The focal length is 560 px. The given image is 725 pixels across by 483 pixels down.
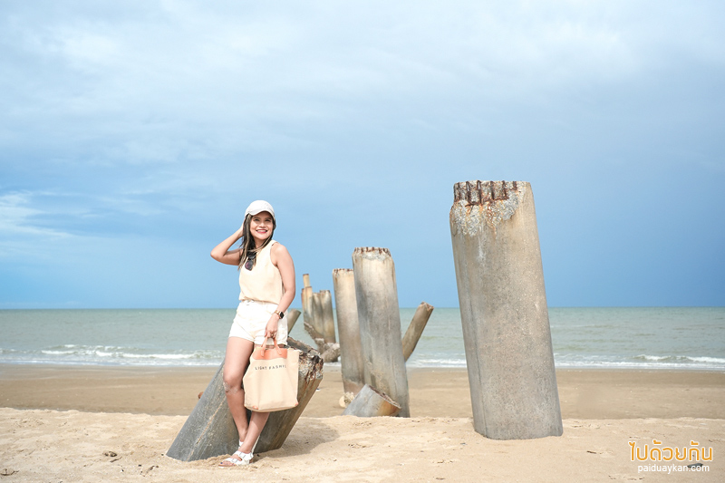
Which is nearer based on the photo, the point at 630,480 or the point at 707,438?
the point at 630,480

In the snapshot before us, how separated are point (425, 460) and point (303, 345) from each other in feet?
4.17

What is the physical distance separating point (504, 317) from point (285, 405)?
1.58 metres

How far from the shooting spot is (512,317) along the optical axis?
385 centimetres

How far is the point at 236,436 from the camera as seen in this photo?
13.2 ft

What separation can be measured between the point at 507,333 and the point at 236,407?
1.92m

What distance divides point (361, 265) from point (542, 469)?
4.16m

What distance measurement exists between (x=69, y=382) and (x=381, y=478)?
1067 cm

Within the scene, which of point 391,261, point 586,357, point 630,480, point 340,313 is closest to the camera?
point 630,480

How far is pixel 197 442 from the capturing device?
397cm

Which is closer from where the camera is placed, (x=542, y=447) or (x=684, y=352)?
(x=542, y=447)

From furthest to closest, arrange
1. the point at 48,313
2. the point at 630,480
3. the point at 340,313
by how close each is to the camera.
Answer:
the point at 48,313, the point at 340,313, the point at 630,480

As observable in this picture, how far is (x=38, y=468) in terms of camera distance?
3.75 meters

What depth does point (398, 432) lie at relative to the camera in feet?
14.9

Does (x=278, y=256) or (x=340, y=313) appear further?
(x=340, y=313)

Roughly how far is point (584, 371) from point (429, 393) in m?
5.36

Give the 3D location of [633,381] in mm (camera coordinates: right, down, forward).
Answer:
(5504, 2858, 11422)

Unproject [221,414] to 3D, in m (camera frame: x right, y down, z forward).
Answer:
(-1.00, 1.22, 3.97)

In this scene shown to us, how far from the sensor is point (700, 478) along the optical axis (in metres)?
3.14

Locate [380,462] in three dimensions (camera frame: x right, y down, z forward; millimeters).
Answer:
(116, 1445, 3670)

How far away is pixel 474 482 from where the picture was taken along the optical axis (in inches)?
125

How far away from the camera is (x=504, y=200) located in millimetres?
3912

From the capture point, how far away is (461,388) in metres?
10.7
